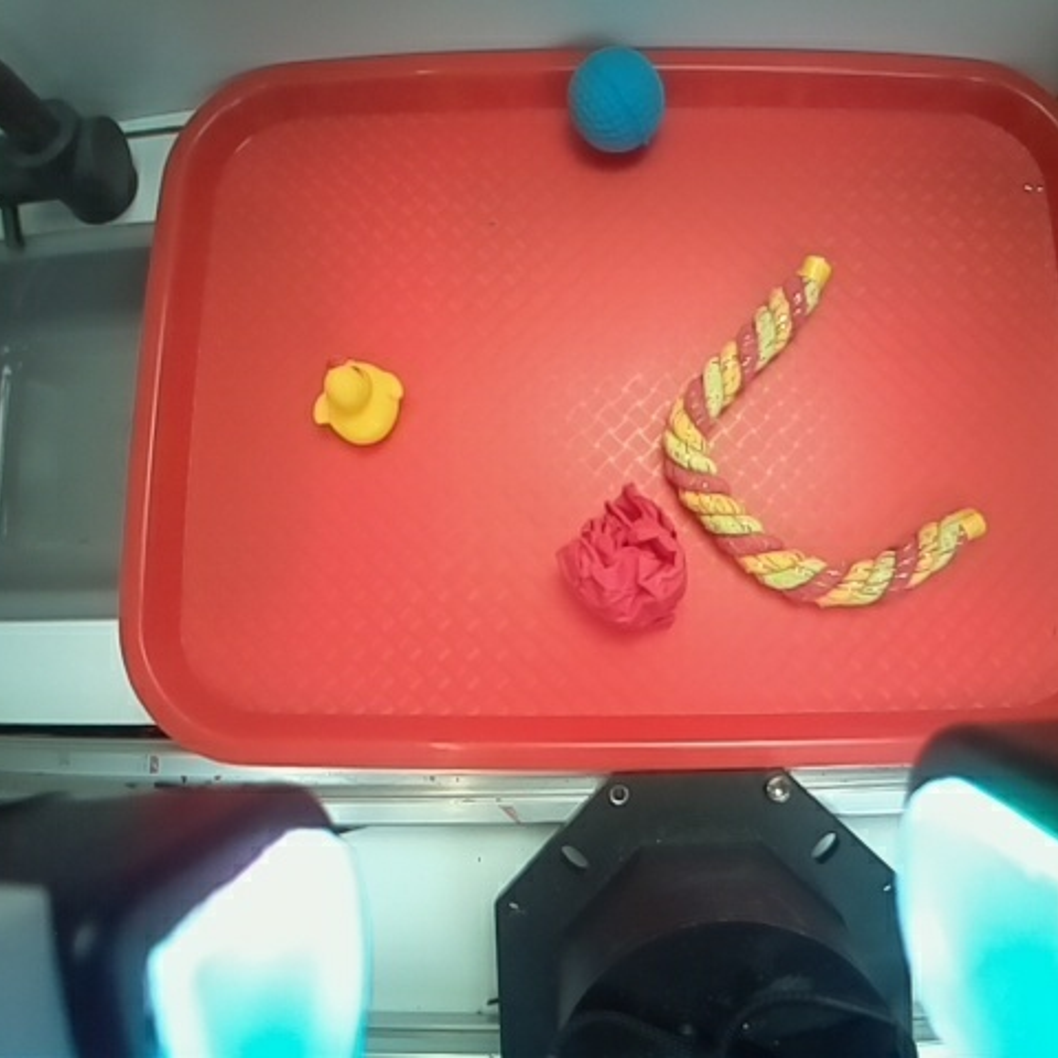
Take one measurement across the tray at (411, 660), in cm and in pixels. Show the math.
True size ≈ 26.3 cm
Edges: (638, 159), (638, 768)
Size in the image = 768 − 159 = 609 px
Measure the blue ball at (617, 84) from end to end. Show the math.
True size ≈ 4.7 cm
Edges: (617, 45), (617, 155)
Size in the image = 155 − 45 = 110 px
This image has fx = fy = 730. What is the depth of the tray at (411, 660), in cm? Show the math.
Distance from the camera = focal length × true size / size in the image = 730 × 26.3 / 609 = 31.5 cm
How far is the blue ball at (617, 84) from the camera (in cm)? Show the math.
Distance from the camera = focal length × true size / size in the image = 730 × 4.7 / 110 = 31.2 cm
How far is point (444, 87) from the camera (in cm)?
31.9
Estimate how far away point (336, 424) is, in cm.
29.8
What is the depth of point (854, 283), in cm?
31.8
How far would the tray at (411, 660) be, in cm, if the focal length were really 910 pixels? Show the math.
Distance from the camera = focal length × true size / size in the image = 910 × 26.3 / 609 = 39.3 cm
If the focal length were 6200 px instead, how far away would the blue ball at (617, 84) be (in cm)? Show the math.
Distance from the camera = focal length × true size / size in the image = 6200 × 4.7 / 110 = 264.9 cm
